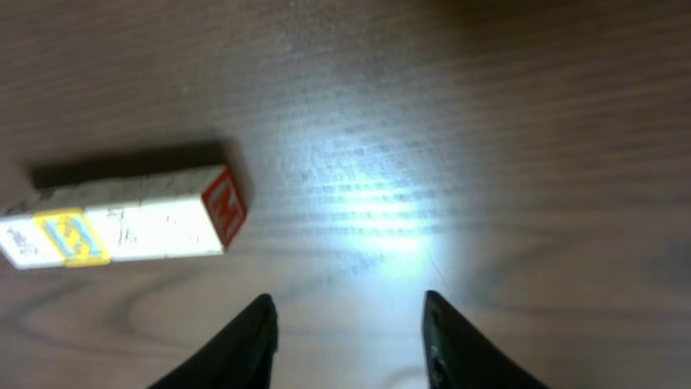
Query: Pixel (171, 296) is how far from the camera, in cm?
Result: Depth: 22.2 centimetres.
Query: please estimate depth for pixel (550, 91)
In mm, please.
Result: 132 millimetres from the camera.
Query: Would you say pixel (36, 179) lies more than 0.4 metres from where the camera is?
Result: No.
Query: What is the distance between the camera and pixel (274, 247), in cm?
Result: About 19.0 centimetres.
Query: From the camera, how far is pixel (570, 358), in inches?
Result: 8.0 inches from the camera.
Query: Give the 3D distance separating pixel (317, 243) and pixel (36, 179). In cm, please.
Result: I get 15.7 centimetres.
